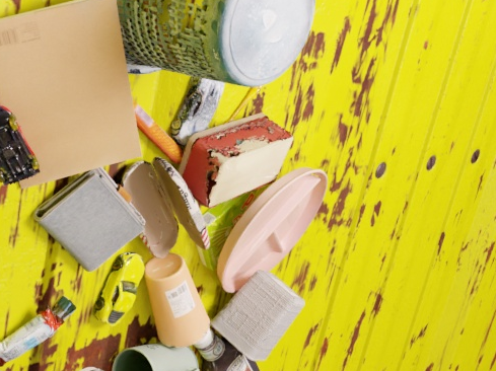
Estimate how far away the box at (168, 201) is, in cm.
122.0
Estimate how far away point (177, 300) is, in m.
1.271
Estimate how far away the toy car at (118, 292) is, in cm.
125.8
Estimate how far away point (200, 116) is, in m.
1.208
